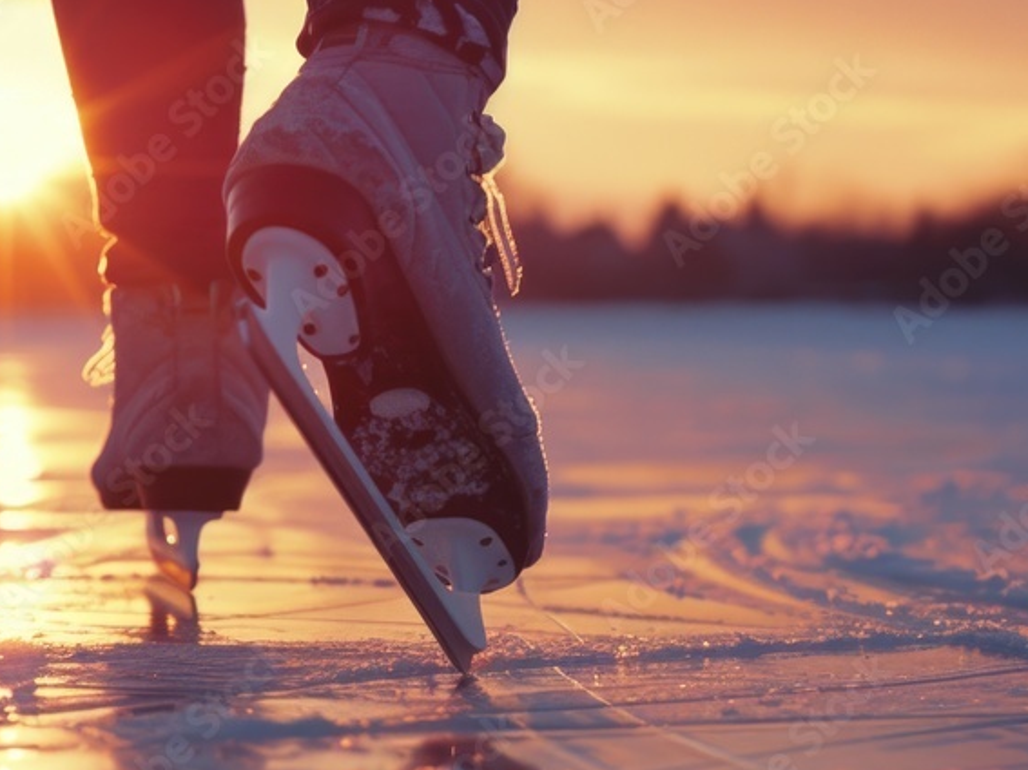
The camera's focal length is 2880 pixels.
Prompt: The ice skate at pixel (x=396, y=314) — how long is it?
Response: 30 cm, roughly.

